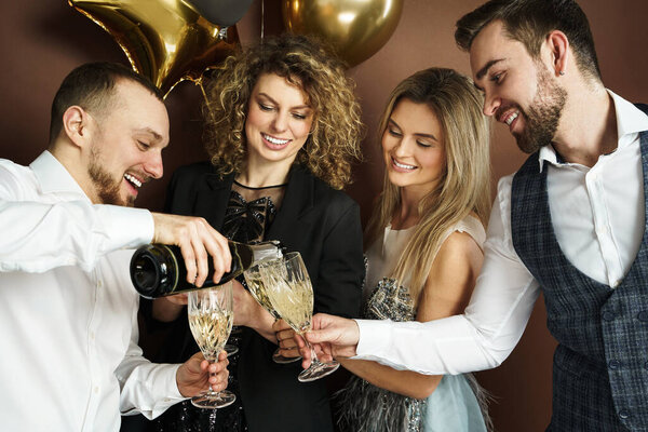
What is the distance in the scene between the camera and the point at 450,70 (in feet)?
6.90

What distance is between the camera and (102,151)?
4.86 feet

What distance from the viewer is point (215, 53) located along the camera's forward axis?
6.45 feet

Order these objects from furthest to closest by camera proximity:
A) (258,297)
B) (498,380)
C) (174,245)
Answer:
1. (498,380)
2. (258,297)
3. (174,245)

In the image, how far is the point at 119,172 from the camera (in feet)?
4.96

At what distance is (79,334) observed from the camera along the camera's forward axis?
4.49ft

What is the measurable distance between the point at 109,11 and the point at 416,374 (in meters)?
1.45

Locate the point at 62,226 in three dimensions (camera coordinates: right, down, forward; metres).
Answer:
(-0.46, 0.02, 1.00)

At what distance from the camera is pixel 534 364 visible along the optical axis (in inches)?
94.9

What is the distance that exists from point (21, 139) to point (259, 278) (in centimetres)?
119

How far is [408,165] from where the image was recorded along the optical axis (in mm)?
2053

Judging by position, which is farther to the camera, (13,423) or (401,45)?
(401,45)

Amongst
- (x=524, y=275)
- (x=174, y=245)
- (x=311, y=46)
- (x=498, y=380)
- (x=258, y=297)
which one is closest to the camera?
(x=174, y=245)

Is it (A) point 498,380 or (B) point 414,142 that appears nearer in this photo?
(B) point 414,142

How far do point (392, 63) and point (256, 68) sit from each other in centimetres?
70

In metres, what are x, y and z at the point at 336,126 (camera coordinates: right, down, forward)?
(0.04, -0.32, 2.06)

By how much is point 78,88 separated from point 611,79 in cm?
209

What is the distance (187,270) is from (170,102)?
4.24ft

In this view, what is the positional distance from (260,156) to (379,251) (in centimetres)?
59

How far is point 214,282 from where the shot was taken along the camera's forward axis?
1.19 m

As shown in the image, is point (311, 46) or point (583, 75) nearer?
point (583, 75)

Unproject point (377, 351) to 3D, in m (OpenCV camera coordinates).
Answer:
(0.15, 0.39, 1.64)

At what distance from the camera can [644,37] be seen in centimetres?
241
